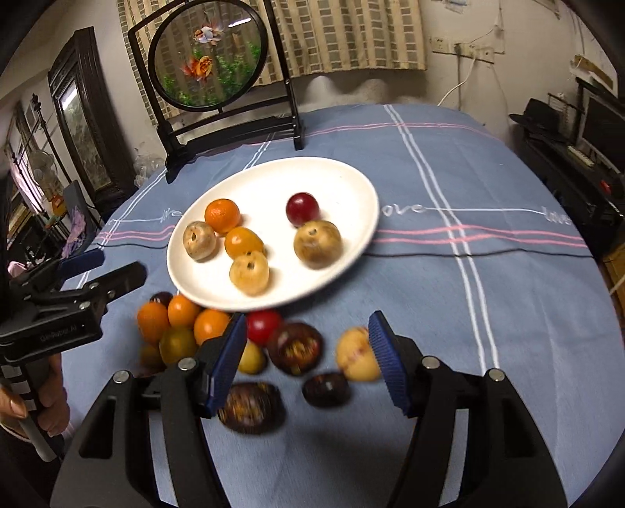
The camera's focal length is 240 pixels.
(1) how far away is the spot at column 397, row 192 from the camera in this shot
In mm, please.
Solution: Somewhere near 286 millimetres.
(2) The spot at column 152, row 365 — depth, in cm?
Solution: Roughly 17.6 centimetres.
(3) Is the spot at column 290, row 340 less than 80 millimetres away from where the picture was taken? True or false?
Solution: false
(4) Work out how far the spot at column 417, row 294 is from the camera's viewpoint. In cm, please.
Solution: The camera is 19.2 centimetres from the spot at column 417, row 294.
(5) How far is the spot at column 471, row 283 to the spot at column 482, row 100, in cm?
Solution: About 118.0 centimetres, straight-line.
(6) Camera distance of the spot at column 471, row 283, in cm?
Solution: Approximately 18.3 centimetres.
